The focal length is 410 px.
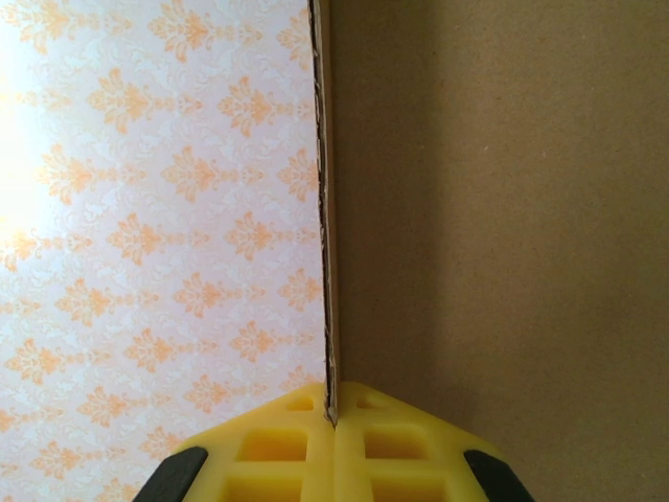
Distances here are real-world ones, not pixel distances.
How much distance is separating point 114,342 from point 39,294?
0.096 m

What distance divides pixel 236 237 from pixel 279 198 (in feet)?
0.224

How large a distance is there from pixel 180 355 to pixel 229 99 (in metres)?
0.310

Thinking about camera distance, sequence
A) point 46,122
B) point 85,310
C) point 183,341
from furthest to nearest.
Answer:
point 183,341, point 85,310, point 46,122

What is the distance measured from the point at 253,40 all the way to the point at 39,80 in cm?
20.8

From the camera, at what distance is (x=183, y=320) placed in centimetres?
49.8

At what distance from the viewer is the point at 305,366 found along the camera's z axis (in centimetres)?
55.6

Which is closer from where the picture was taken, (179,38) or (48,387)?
(179,38)

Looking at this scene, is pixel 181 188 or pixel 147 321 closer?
pixel 181 188

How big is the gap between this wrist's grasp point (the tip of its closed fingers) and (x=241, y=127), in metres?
0.398

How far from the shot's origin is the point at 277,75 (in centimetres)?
43.3

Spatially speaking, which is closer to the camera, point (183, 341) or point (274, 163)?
point (274, 163)

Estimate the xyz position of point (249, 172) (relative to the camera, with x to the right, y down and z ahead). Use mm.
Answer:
(-89, -89, 458)

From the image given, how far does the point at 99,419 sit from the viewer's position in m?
0.516

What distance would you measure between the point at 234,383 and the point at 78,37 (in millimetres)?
422

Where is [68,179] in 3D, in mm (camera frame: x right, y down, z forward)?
(-269, -75, 421)

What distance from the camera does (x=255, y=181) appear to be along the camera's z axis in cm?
46.3

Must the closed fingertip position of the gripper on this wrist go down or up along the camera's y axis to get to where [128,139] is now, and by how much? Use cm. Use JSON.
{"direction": "up", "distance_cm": 15.1}

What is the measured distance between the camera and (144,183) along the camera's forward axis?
43.8 cm

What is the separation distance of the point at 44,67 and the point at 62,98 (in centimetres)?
2.9

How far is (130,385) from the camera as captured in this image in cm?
50.9

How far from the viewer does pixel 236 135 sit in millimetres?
443

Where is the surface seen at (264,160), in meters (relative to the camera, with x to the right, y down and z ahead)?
(-0.072, -0.102, 0.458)

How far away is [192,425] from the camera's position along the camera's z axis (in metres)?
0.548

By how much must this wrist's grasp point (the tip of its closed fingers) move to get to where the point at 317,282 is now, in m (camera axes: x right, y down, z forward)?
(-0.017, 0.004, 0.427)

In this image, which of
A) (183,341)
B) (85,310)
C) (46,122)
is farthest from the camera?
(183,341)
